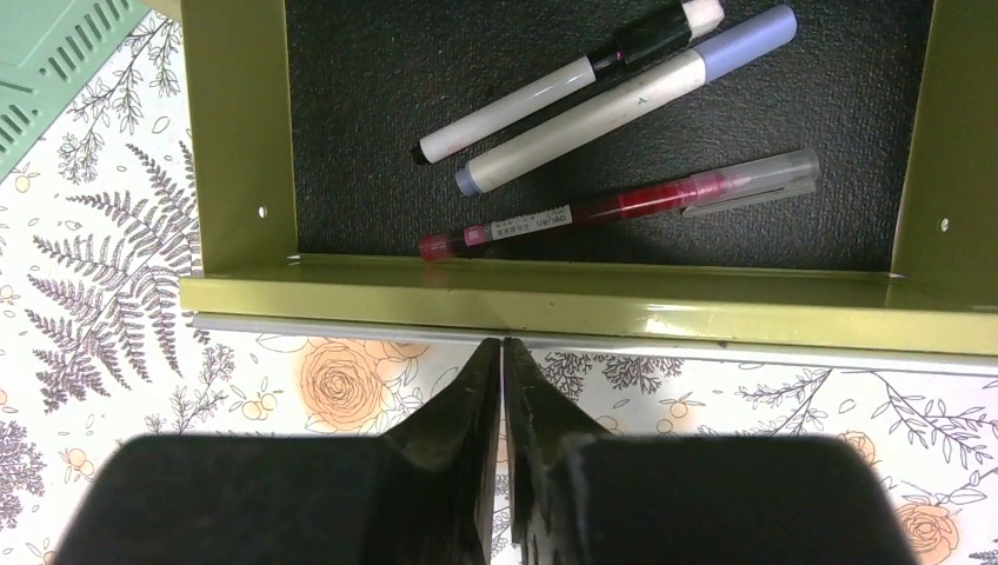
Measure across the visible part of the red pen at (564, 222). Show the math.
Actual size ≈ 14.2 cm
Edge pixels: (422, 254), (818, 168)
Size in the image = √((818 − 422)² + (254 − 168)²) = 405 px
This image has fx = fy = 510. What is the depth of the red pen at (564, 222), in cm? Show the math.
Distance from the camera = focal length × actual size ÷ size in the image = 510 × 14.2 ÷ 405 = 17.9 cm
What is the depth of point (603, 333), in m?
0.139
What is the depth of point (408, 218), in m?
0.202
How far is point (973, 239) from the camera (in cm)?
14.5
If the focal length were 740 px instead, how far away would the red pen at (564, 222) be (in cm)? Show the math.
Distance from the camera = focal length × actual size ÷ size in the image = 740 × 14.2 ÷ 405 = 25.9 cm
